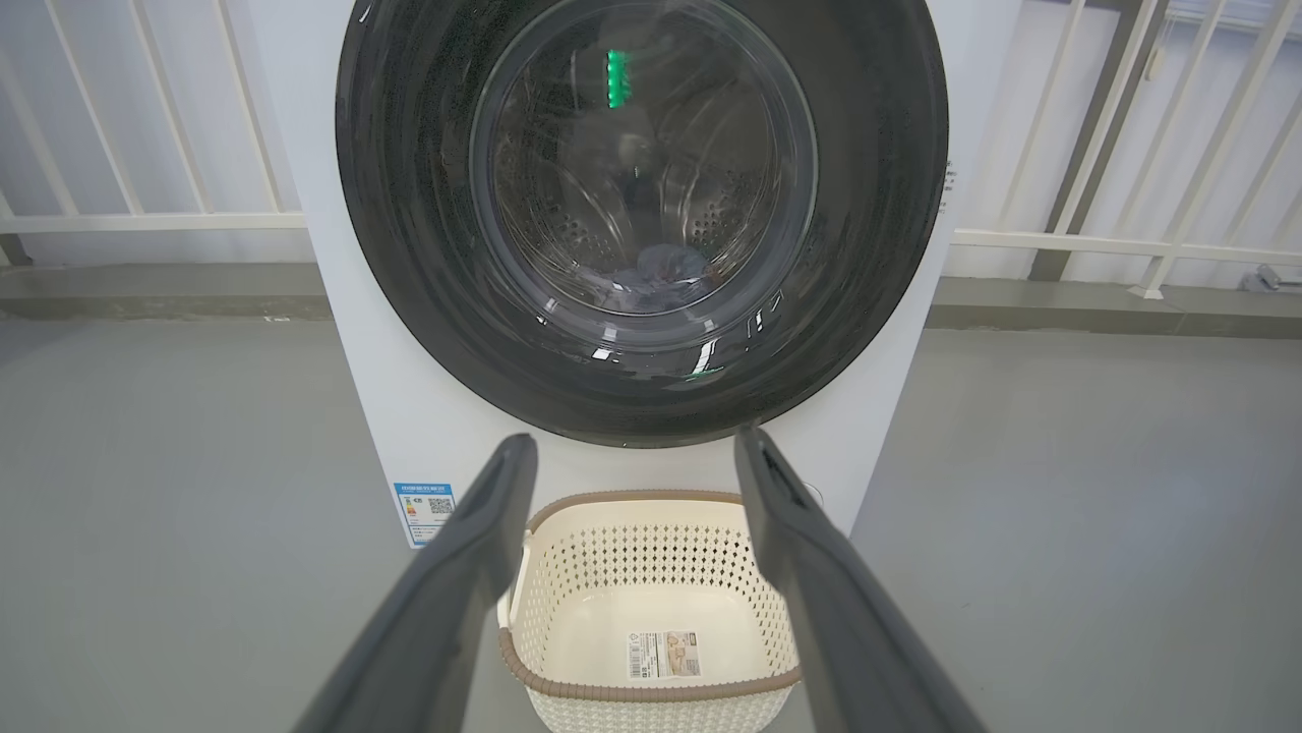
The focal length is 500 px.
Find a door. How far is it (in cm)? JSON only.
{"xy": [408, 204], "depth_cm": 40.1}
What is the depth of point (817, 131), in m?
0.391
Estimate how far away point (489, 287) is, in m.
0.458
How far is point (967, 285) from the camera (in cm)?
143.0
